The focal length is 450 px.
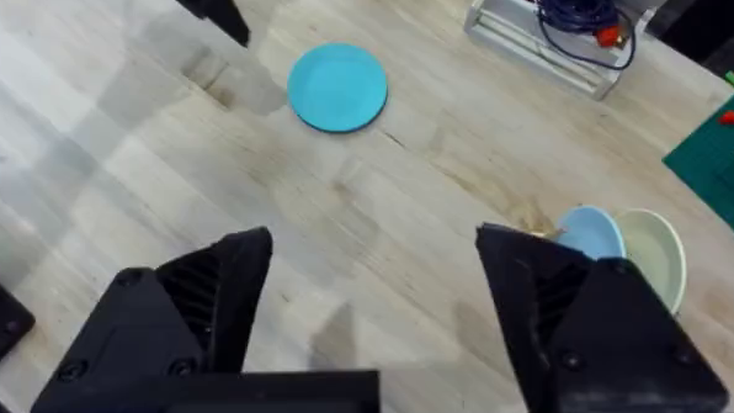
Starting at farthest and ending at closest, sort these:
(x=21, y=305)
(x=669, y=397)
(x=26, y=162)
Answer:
(x=26, y=162) → (x=21, y=305) → (x=669, y=397)

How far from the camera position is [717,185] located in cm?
50.1

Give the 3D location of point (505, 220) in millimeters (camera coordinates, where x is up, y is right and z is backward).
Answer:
(-15, 151, -489)

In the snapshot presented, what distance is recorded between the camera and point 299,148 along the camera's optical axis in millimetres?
508

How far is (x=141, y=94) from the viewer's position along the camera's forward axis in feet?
1.714

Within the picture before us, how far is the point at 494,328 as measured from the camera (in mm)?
458

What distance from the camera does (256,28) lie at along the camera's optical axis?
550mm

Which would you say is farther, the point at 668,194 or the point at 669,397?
the point at 668,194

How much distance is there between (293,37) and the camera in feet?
1.797

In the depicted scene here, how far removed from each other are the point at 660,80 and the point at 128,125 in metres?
0.629

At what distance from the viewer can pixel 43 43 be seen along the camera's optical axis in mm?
539

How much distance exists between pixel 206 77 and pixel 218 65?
0.020 meters

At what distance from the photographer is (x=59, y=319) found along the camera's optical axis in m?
0.452

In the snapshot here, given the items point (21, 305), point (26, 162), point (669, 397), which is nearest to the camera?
point (669, 397)

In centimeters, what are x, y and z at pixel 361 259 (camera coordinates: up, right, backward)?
(-5.6, -0.6, -47.4)

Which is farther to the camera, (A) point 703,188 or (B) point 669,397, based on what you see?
(A) point 703,188

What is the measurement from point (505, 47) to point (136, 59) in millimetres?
441

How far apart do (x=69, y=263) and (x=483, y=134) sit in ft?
1.526

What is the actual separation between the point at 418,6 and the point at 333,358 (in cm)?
42.9

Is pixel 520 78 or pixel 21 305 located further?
pixel 520 78

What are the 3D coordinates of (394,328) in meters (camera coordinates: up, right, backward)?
(-0.123, 0.028, -0.456)

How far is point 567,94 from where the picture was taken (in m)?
0.533

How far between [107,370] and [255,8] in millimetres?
538
